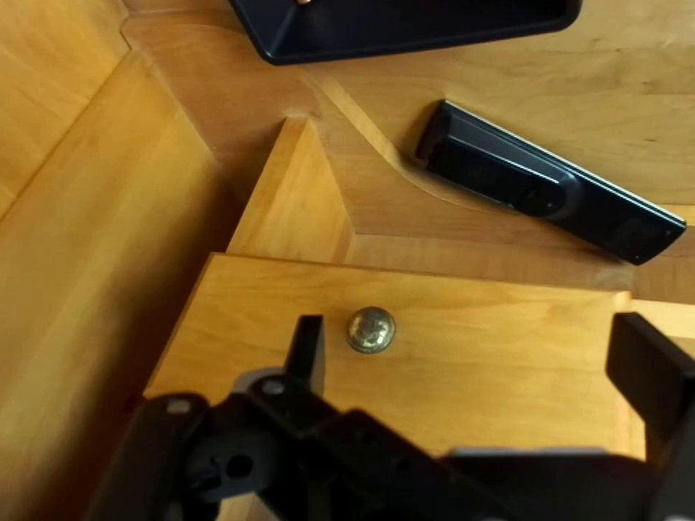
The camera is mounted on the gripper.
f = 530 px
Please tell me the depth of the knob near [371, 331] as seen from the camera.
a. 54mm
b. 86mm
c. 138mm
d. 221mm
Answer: d
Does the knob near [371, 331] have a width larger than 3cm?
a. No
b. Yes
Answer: a
